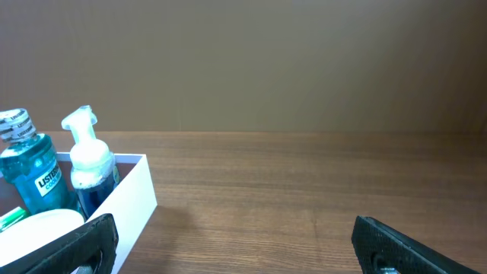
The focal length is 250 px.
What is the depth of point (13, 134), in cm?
28.0
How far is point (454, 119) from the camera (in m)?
0.588
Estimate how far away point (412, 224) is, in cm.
34.1
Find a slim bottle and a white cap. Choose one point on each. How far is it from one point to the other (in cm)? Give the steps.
Slim bottle: at (29, 167), depth: about 28.8 cm
White cap: at (90, 154), depth: about 29.3 cm
Offset in the image plane: about 7.1 cm
Depth offset = 29.3 - 28.8 = 0.5 cm
Straight-line distance = sqrt(offset in the image plane^2 + depth offset^2) = sqrt(7.1^2 + 0.5^2) = 7.1 cm
